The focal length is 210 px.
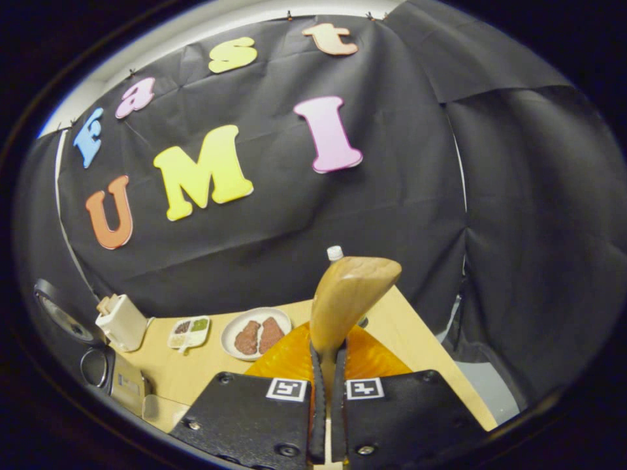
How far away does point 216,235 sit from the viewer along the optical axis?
26.96 inches

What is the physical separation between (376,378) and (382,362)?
0.90 inches

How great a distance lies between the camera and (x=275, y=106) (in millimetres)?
584

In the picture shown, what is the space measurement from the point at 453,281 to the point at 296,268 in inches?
27.01

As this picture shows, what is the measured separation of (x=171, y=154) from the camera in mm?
585

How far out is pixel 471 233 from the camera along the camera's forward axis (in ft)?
2.12

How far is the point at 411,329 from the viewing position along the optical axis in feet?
1.23

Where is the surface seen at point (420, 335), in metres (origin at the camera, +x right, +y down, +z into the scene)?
(0.222, 0.239, 0.346)

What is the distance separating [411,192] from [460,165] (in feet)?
0.85

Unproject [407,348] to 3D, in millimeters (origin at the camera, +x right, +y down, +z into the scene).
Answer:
(183, 256, 327)

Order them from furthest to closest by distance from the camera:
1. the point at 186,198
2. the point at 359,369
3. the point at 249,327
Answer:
1. the point at 186,198
2. the point at 249,327
3. the point at 359,369

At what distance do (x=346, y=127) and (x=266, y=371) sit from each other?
0.73 metres

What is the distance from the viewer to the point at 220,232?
683mm

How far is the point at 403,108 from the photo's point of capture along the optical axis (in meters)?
0.57

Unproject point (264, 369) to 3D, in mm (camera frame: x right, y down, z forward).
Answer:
(-24, 73, 78)

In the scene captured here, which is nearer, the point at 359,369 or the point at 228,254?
the point at 359,369

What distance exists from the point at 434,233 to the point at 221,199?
2.555ft

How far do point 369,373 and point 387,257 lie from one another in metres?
0.70

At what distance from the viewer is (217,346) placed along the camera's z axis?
451 millimetres

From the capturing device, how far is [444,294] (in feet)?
2.56

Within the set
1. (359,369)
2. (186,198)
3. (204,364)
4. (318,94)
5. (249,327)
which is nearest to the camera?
(359,369)

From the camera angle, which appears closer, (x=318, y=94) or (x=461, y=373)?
(x=461, y=373)

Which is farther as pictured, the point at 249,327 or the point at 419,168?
the point at 419,168
